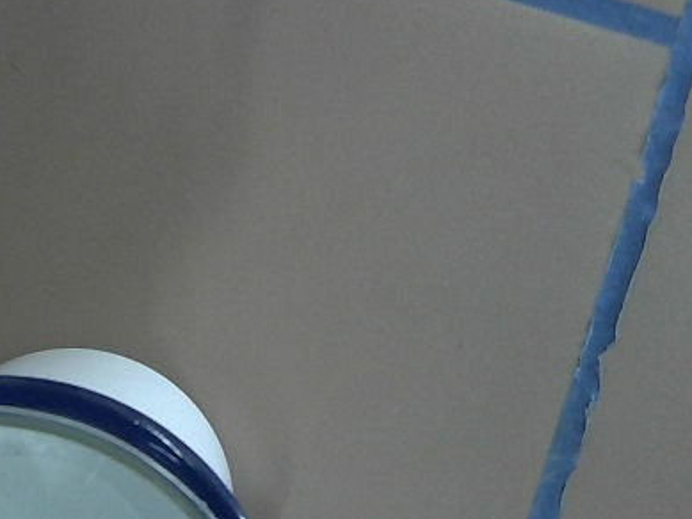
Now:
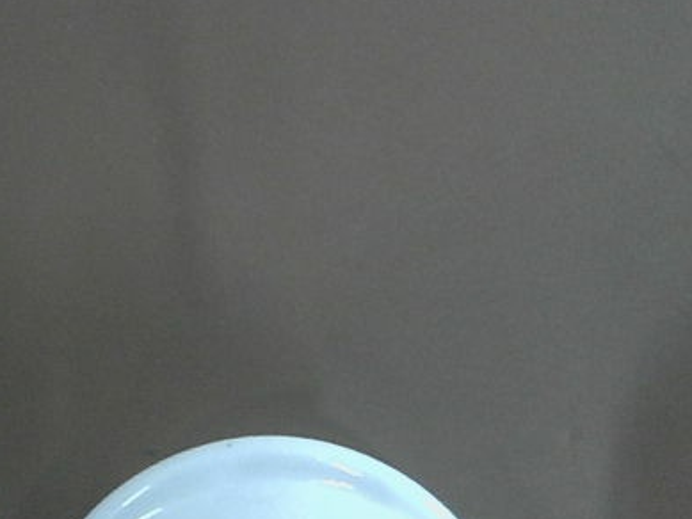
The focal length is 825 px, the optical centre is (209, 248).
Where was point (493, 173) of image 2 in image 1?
out of view
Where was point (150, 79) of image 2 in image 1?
out of view
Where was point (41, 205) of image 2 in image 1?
out of view
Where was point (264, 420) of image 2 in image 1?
out of view
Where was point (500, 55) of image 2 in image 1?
out of view
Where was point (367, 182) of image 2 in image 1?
out of view
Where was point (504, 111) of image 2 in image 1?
out of view
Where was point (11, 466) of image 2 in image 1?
out of view
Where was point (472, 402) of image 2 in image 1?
out of view
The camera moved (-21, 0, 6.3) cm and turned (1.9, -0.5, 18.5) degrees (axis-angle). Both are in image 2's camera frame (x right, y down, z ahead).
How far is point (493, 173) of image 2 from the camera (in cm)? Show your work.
In image 1: out of view, so can't triangulate
Depth by eye ≈ 18.8 cm
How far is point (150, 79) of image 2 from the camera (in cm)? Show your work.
In image 1: out of view, so can't triangulate
Depth by eye ≈ 18.8 cm
